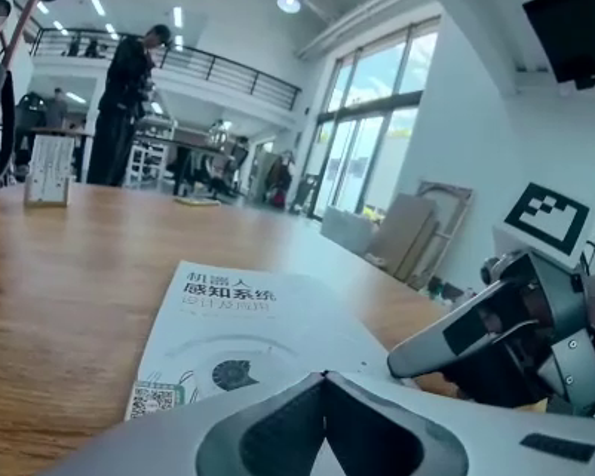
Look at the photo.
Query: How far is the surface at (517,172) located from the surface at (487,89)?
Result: Roughly 44.3 in
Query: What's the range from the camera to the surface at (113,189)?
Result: Roughly 25.6 in
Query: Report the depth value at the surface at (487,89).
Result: Roughly 73.4 in
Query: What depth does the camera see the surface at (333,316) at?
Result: Roughly 9.3 in
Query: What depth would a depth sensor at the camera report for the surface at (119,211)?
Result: Roughly 16.6 in
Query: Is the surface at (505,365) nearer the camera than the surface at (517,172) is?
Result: Yes
